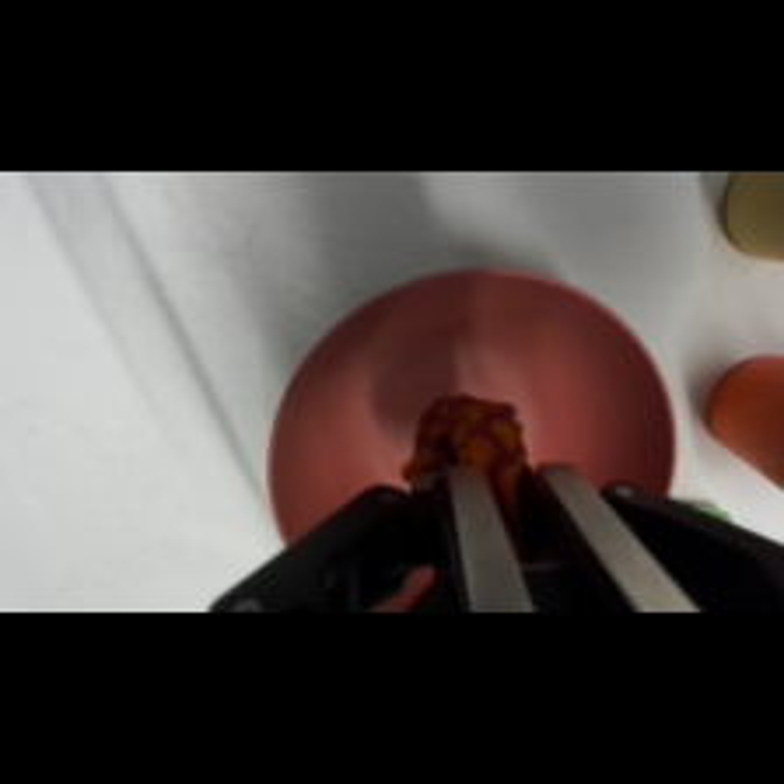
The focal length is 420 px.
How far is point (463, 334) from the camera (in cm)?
22.1
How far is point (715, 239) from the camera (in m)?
0.22
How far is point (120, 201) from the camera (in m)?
0.21
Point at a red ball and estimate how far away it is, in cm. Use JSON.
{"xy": [467, 432], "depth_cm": 13.4}
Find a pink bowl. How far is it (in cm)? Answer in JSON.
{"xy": [351, 421], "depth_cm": 23.0}
